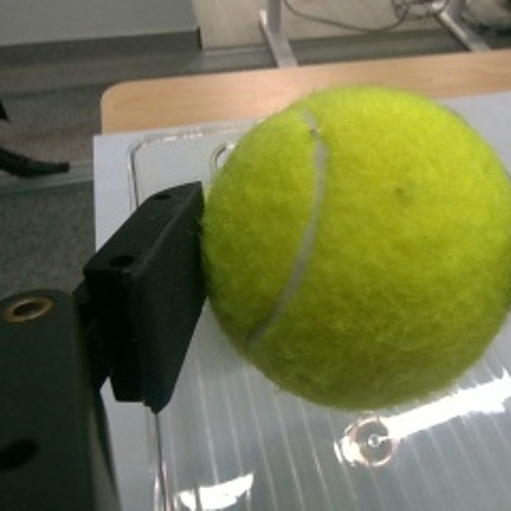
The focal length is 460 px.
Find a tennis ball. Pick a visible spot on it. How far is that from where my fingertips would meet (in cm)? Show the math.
Where the fingertips would meet: pixel (348, 235), depth ≈ 10.8 cm
Tennis ball: pixel (363, 226), depth ≈ 6.4 cm
Forward = object depth - fingertip depth = 6.4 - 10.8 = -4.4 cm
Right of the fingertips ≈ 0.0 cm
Down from the fingertips ≈ 0.1 cm
Straight-line distance = √(forward² + right² + down²) = √((-4.4)² + 0.0² + 0.1²) = 4.4 cm
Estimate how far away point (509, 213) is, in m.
0.075
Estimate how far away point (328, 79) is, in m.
0.420
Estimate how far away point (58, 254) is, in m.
1.052
